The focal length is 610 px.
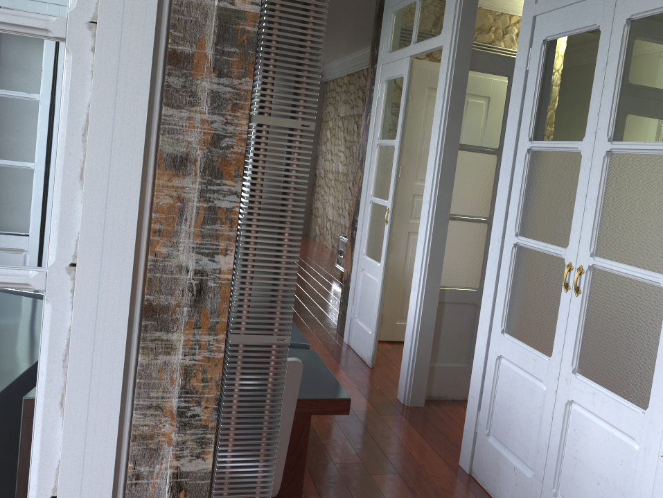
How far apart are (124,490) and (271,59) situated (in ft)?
2.79

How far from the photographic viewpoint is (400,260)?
16.4 ft

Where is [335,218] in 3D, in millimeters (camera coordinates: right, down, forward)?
(66, -490, 9690)

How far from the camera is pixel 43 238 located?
107 centimetres

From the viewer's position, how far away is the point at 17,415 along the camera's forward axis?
1109 mm

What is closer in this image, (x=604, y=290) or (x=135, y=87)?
(x=135, y=87)

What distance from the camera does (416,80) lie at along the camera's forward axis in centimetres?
476

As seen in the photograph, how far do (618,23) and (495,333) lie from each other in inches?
56.3

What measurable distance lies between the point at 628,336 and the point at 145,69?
6.03 ft

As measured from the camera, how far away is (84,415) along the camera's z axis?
1.12 m

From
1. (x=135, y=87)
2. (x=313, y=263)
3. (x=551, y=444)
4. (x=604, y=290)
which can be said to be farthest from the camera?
(x=313, y=263)

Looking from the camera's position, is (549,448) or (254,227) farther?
(549,448)

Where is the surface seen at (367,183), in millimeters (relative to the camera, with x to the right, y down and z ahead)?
(277, -505, 4703)

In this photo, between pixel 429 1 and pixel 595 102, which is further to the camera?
pixel 429 1

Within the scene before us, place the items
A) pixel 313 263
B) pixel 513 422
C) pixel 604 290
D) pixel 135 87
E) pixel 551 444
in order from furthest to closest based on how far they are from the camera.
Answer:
pixel 313 263
pixel 513 422
pixel 551 444
pixel 604 290
pixel 135 87

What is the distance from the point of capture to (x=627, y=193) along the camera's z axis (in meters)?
2.17

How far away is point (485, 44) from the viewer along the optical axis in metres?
4.88

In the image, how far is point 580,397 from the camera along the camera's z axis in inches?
91.7

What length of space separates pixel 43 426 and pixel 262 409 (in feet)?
1.27

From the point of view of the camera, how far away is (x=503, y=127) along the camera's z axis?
3771 millimetres

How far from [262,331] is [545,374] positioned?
68.8 inches

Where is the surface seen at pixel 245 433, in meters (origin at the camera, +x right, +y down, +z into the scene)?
(-0.16, 0.34, 1.17)

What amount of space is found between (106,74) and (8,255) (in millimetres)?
353
